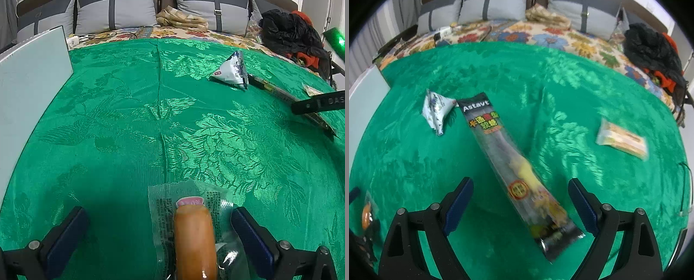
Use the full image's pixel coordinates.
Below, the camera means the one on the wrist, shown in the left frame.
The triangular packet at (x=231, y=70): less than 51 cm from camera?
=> yes
